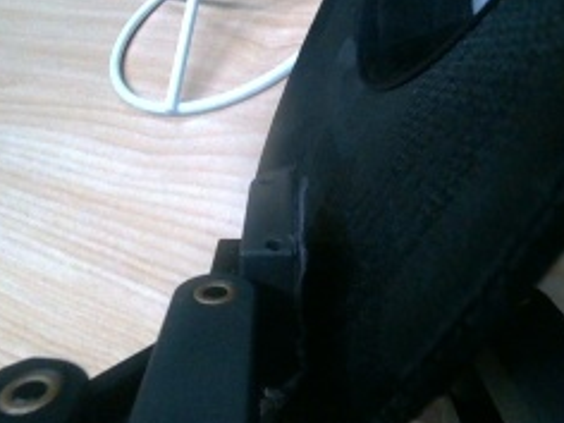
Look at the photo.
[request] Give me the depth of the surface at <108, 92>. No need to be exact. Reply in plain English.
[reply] Looks like 27 centimeters.
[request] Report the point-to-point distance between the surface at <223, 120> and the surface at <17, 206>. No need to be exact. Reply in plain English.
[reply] It's about 11 centimeters.
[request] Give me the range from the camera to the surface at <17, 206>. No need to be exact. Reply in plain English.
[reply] 25 centimeters from the camera.
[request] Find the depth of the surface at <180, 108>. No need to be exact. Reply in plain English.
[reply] Estimated at 24 centimeters.
